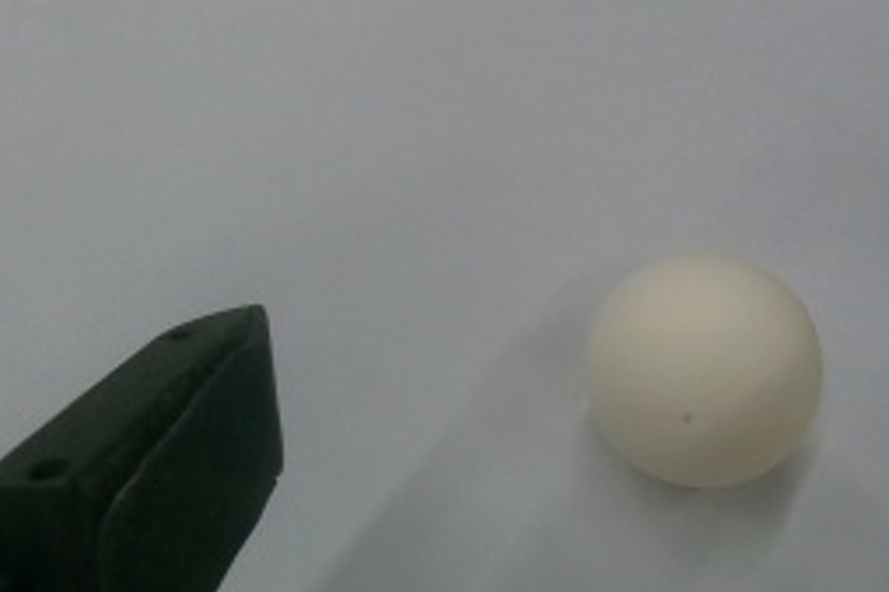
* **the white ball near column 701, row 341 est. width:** 38 mm
